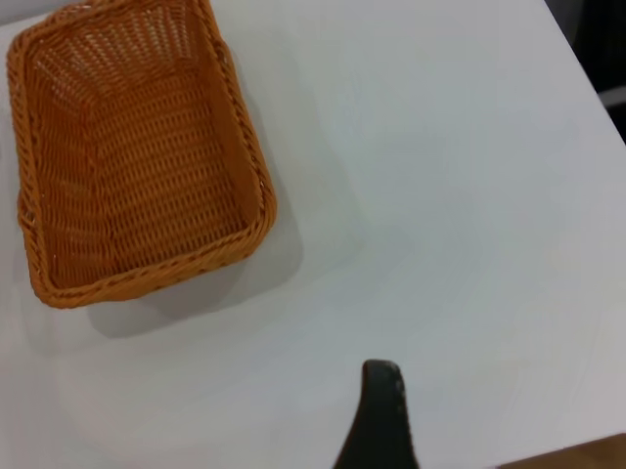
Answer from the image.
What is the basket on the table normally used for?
Holding or storing things
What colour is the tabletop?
The tabletop is white.
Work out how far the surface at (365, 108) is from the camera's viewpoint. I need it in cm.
58.3cm
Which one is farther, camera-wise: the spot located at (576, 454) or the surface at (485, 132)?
The surface at (485, 132)
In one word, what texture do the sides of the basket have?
Woven
